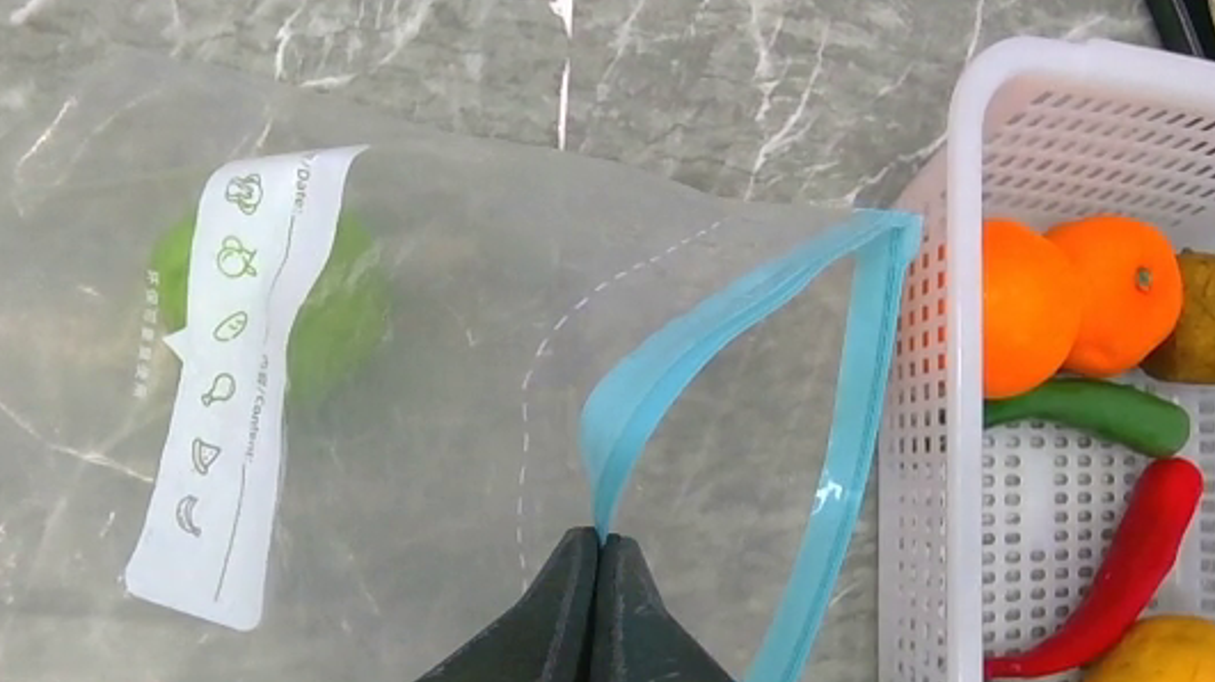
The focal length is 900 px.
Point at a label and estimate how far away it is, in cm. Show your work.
Location: (245, 383)
Edges: (184, 612), (284, 155)
Apparent size = sqrt((284 - 184)**2 + (612 - 155)**2) = 468 px
Actual size ~ 15.9 cm
Distance from the camera = focal length * actual size / apparent size = 900 * 15.9 / 468 = 30.6 cm
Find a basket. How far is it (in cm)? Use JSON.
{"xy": [932, 351], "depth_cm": 34.6}
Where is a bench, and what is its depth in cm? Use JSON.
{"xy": [715, 10], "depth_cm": 39.3}
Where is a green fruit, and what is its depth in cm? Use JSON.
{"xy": [335, 310], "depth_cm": 33.5}
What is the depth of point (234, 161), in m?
0.324
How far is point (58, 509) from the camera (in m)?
0.304
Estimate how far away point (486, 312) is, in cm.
35.6
